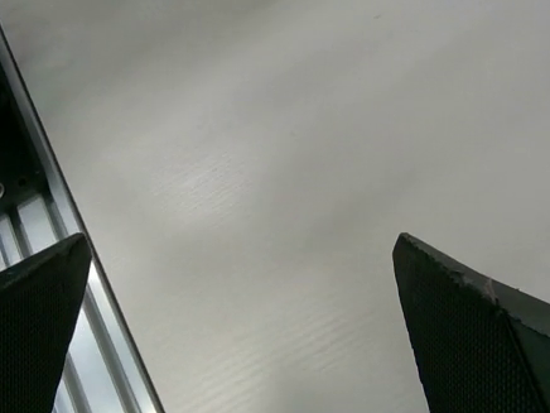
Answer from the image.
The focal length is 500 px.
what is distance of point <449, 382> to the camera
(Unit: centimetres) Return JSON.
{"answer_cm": 11.4}
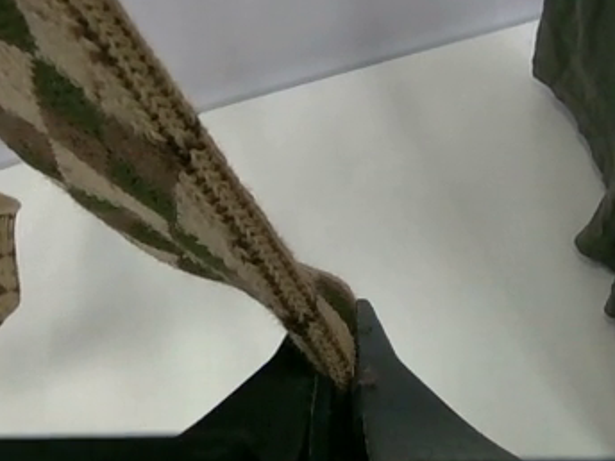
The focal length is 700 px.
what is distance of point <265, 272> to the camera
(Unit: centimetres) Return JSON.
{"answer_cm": 9.0}
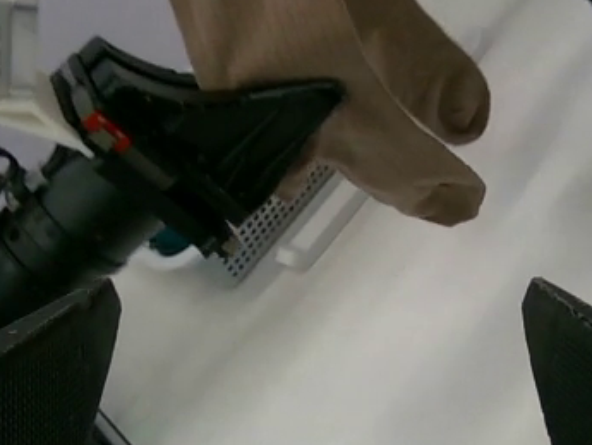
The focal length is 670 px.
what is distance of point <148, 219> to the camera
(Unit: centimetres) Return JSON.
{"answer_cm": 30.5}
